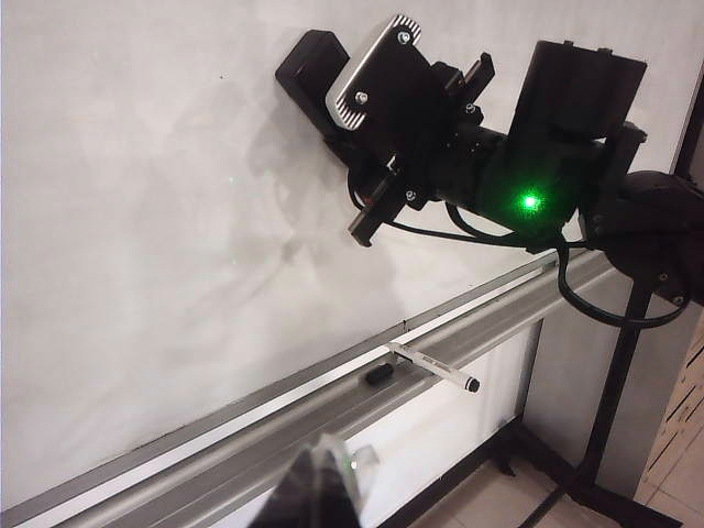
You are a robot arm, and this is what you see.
The actual distance between the marker @ column 435, row 367 and the small black cap @ column 377, row 374 is close to 66 millimeters.
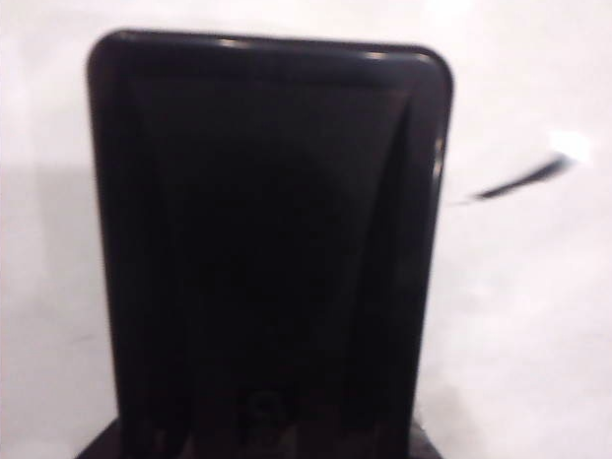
The actual distance between the spot at column 405, row 66 and the eraser @ column 270, row 241 is close to 31 millimeters.
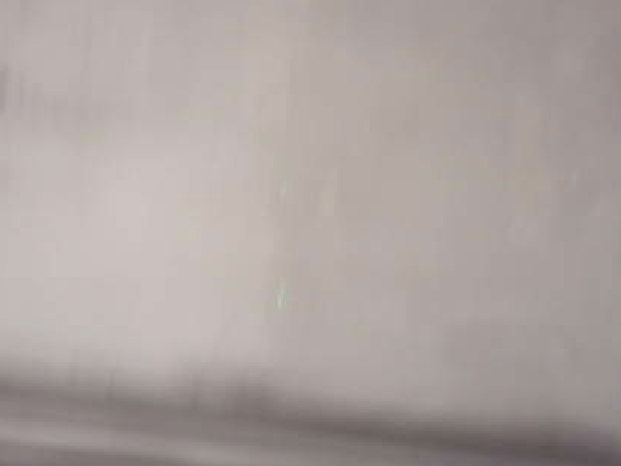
The actual distance between the whiteboard @ column 324, row 147 and the spot at column 30, row 442 is close to 264 millimeters.
